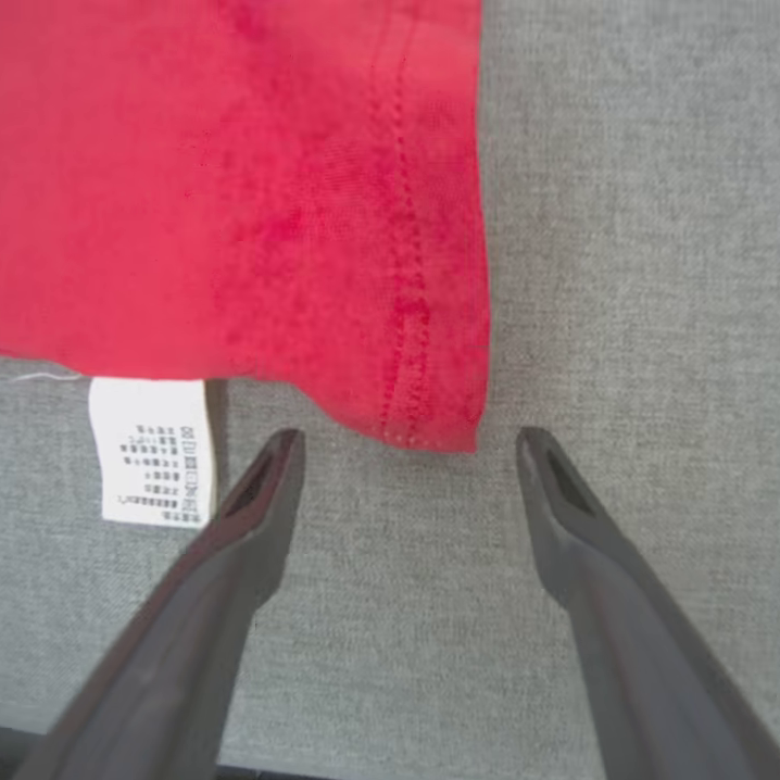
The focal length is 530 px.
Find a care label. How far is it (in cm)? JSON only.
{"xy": [152, 449], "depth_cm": 11.0}
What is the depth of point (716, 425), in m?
0.105
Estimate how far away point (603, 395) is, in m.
0.107
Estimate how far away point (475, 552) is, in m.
0.111
